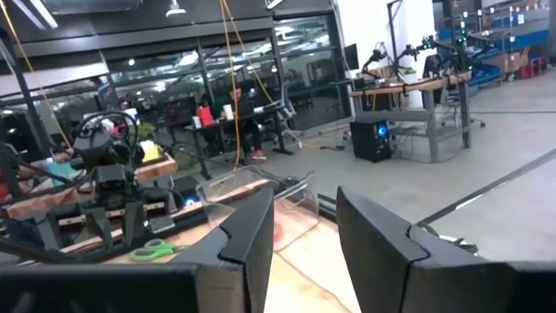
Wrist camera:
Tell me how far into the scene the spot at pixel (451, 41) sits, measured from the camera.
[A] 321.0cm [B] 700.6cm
[A]

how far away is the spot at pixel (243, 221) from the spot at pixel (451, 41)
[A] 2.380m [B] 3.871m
[B]

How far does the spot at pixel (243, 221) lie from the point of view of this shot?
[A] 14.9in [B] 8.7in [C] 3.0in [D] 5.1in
[C]

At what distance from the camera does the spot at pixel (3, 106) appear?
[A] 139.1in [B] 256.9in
[A]

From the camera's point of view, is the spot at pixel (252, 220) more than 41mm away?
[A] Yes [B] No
[A]

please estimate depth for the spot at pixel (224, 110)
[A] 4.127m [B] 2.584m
[A]

